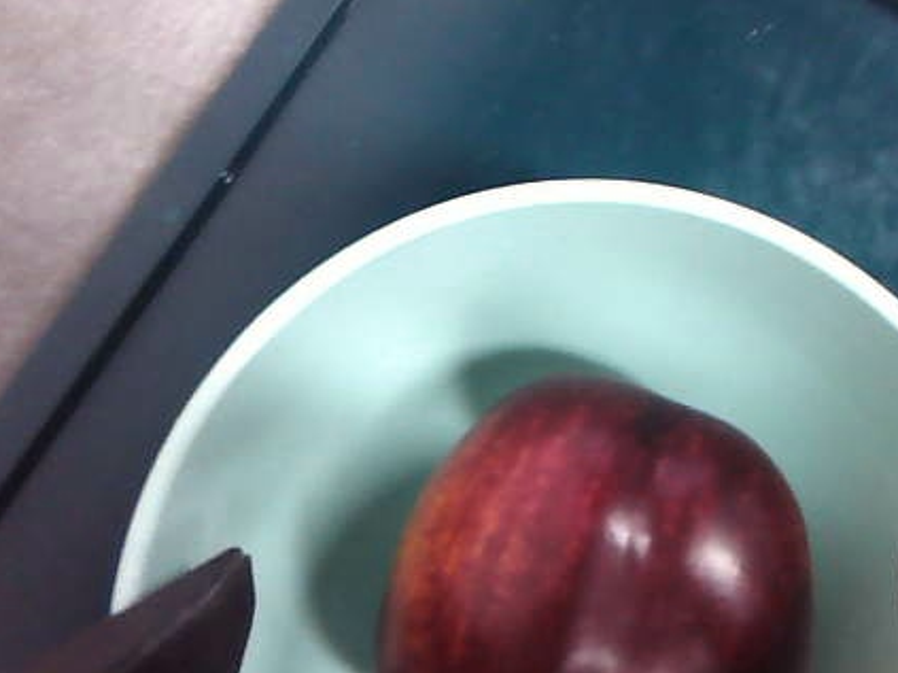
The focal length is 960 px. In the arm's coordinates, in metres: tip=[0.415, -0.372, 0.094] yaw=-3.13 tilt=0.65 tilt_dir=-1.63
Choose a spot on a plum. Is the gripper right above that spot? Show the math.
Plum: at (599, 614)
Spot straight below the gripper: (587, 574)
Error right in the picture ≈ 0.002 m
Error up in the picture ≈ -0.005 m
Picture right, in the arm's axes = (cos(yaw), sin(yaw)) = (cos(-3.13), sin(-3.13)) = (-1.000, -0.012)
Picture up, in the arm's axes = (-sin(yaw), cos(yaw)) = (0.012, -1.000)
Move = error right · picture right + error up · picture up = 0.002 · (-1.000, -0.012) + (-0.005) · (0.012, -1.000) = (-0.002, 0.005) m
Goal = tip + move = (0.415, -0.372) + (-0.002, 0.005) = (0.413, -0.367) m
Length of the move = √((-0.002)² + 0.005²) = 0.005 m
Lined up (within 0.02 m)? 0.005 < 0.02, so yes
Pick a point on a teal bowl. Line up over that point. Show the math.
Teal bowl: at (525, 285)
Spot straight below the gripper: (587, 574)
Error right in the picture ≈ -0.008 m
Error up in the picture ≈ 0.048 m
Picture right, in the arm's axes = (cos(yaw), sin(yaw)) = (cos(-3.13), sin(-3.13)) = (-1.000, -0.012)
Picture up, in the arm's axes = (-sin(yaw), cos(yaw)) = (0.012, -1.000)
Move = error right · picture right + error up · picture up = -0.008 · (-1.000, -0.012) + 0.048 · (0.012, -1.000) = (0.009, -0.048) m
Goal = tip + move = (0.415, -0.372) + (0.009, -0.048) = (0.424, -0.420) m
Length of the move = √(0.009² + (-0.048)²) = 0.049 m
Lined up before moving (within 0.02 m)? 0.049 ≥ 0.02, so no
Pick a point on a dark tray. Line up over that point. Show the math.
Dark tray: at (631, 22)
Spot straight below the gripper: (587, 574)
Error right in the picture ≈ 0.013 m
Error up in the picture ≈ 0.117 m
Picture right, in the arm's axes = (cos(yaw), sin(yaw)) = (cos(-3.13), sin(-3.13)) = (-1.000, -0.012)
Picture up, in the arm's axes = (-sin(yaw), cos(yaw)) = (0.012, -1.000)
Move = error right · picture right + error up · picture up = 0.013 · (-1.000, -0.012) + 0.117 · (0.012, -1.000) = (-0.012, -0.117) m
Goal = tip + move = (0.415, -0.372) + (-0.012, -0.117) = (0.403, -0.489) m
Length of the move = √((-0.012)² + (-0.117)²) = 0.118 m
Lined up before moving (within 0.02 m)? 0.118 ≥ 0.02, so no
